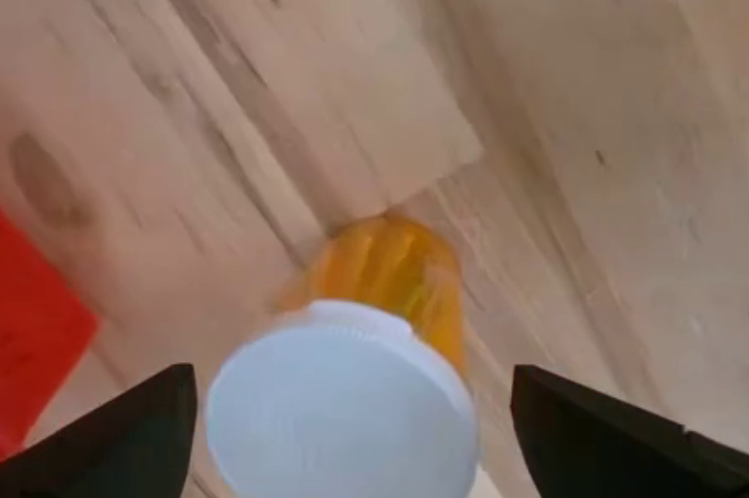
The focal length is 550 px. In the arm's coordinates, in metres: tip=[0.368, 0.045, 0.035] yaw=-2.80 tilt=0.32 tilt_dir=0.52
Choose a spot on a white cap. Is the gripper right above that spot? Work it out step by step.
White cap: at (343, 435)
Where the gripper would land: (362, 384)
Gap right in the picture ≈ 0.002 m
Gap up in the picture ≈ 0.007 m (measured in the arm's xy plane; from this camera angle, the point appears below the landing spot)
Picture right, in the arm's axes = (cos(yaw), sin(yaw)) = (cos(-2.80), sin(-2.80)) = (-0.942, -0.335)
Picture up, in the arm's axes = (-sin(yaw), cos(yaw)) = (0.335, -0.942)
Move = gap right × picture right + gap up × picture up = 0.002 × (-0.942, -0.335) + 0.007 × (0.335, -0.942) = (0.000, -0.007) m
Target = tip + move = (0.368, 0.045) + (0.000, -0.007) = (0.368, 0.038) m
Length of the move = √(0.000² + (-0.007)²) = 0.007 m
Lined up (within 0.02 m)? 0.007 < 0.02, so yes
